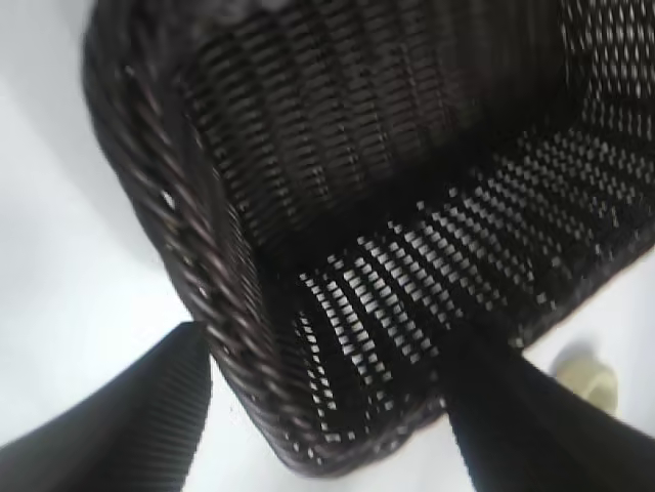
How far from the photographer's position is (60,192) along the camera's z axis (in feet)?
0.78

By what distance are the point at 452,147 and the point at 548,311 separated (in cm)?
11.0

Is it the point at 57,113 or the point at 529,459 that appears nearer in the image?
the point at 529,459

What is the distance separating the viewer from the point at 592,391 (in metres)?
0.46

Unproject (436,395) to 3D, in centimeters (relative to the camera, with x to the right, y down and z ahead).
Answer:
(4.3, 6.8, 22.3)

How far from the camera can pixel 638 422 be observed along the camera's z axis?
22.08 inches

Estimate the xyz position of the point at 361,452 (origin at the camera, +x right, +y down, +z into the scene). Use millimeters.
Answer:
(11, 86, 207)

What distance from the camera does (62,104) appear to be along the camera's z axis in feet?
0.74

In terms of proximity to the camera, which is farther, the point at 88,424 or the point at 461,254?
the point at 461,254

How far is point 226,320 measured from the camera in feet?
0.55

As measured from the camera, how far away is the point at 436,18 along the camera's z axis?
274 millimetres

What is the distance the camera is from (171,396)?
8.9cm

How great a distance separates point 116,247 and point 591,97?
29.2 cm

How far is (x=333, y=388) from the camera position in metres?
0.23

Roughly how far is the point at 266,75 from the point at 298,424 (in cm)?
15.1

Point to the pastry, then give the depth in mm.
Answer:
(588, 380), 460 mm

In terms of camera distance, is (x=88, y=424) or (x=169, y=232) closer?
(x=88, y=424)

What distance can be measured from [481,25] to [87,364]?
273 mm
